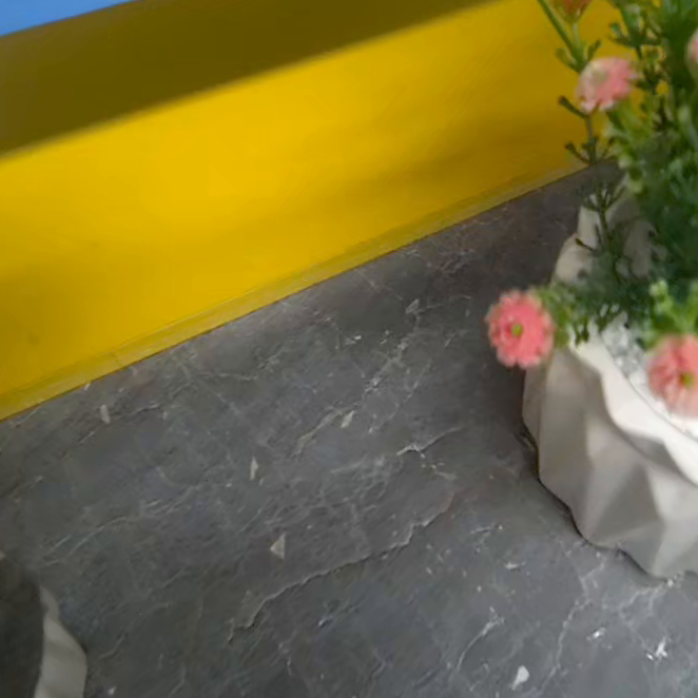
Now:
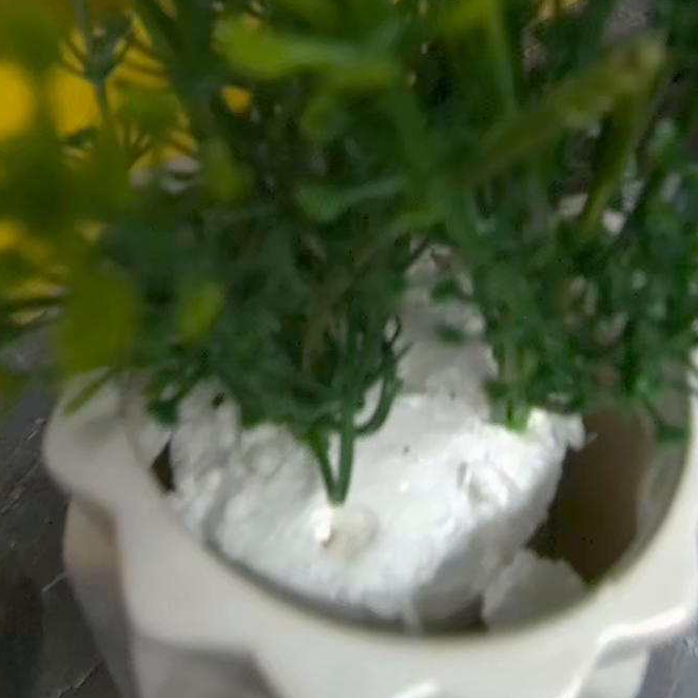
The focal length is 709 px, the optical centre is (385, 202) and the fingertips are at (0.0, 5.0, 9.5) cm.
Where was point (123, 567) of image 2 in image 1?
[605, 394]
